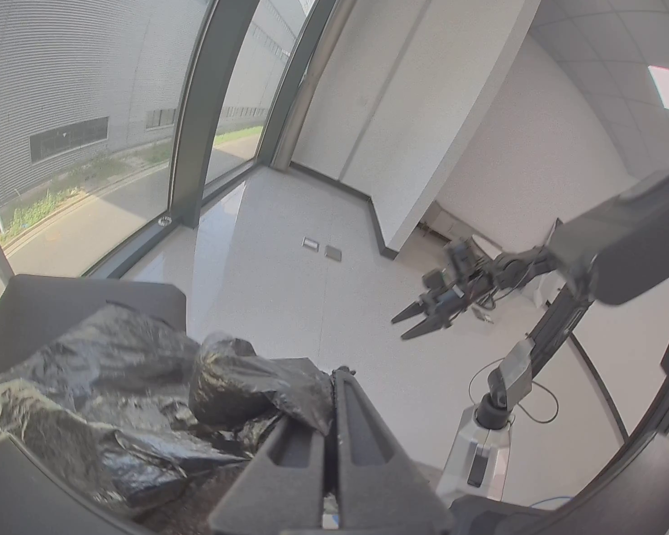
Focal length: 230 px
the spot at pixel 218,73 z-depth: 0.70 m
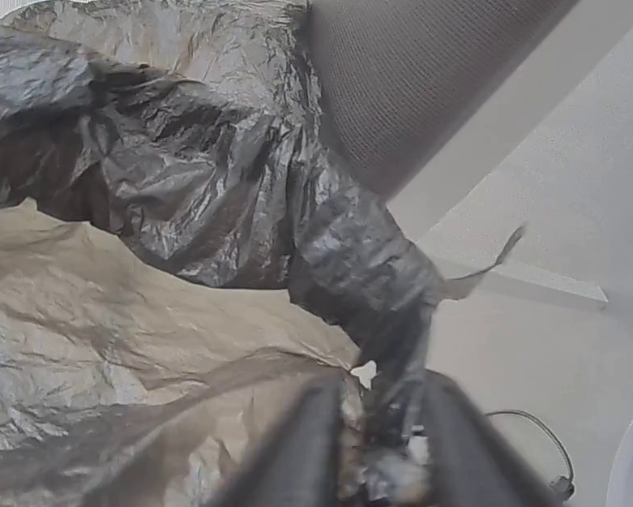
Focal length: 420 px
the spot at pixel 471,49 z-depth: 0.15 m
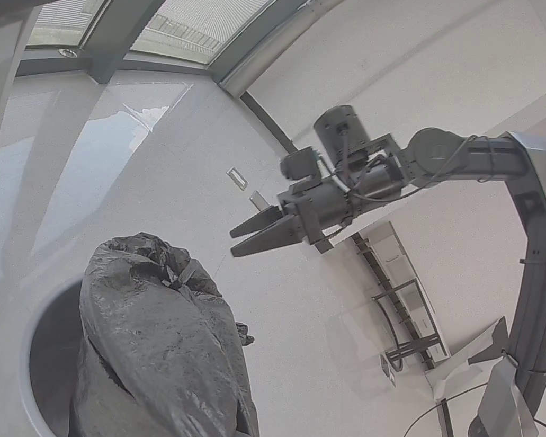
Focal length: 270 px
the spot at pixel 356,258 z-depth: 2.66 m
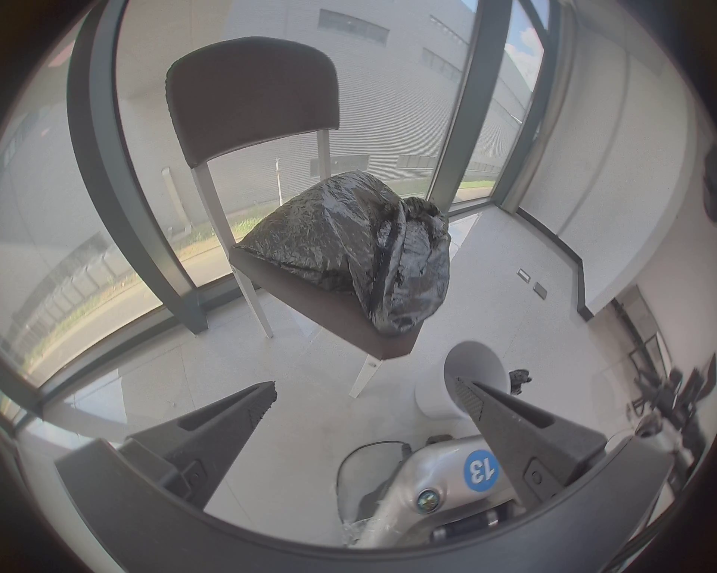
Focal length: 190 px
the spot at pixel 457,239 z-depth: 1.27 m
